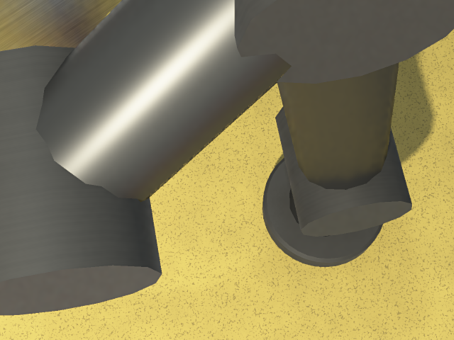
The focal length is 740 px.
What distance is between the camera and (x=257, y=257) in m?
0.882

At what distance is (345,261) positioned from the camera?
86.2 cm

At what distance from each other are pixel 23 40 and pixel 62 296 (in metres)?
0.381

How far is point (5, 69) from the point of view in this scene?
379 mm

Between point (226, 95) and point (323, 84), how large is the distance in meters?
0.108

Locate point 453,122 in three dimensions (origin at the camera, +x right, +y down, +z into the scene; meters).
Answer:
(0.285, -0.060, 0.935)

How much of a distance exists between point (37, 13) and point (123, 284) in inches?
14.94

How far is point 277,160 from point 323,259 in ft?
0.471

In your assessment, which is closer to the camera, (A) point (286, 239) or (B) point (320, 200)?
(B) point (320, 200)

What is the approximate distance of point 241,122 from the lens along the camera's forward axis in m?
0.937

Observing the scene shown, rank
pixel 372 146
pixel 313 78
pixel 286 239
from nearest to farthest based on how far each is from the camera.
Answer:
pixel 313 78, pixel 372 146, pixel 286 239

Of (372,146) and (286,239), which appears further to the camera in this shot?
(286,239)

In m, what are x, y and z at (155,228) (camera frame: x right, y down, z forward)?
(-0.086, 0.070, 0.894)

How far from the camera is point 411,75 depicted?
95.6cm

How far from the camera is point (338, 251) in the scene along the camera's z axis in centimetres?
84.9

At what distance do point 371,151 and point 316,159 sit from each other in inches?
1.72

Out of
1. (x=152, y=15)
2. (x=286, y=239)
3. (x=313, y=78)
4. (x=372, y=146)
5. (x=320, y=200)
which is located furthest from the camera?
(x=286, y=239)

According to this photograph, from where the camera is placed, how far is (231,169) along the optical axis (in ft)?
3.009

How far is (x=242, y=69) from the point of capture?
0.348 meters

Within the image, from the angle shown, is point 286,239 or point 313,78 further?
point 286,239

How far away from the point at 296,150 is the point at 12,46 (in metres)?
0.294

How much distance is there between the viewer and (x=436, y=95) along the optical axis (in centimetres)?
94.7

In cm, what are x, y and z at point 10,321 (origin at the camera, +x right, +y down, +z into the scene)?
(-25.0, 17.6, 86.0)
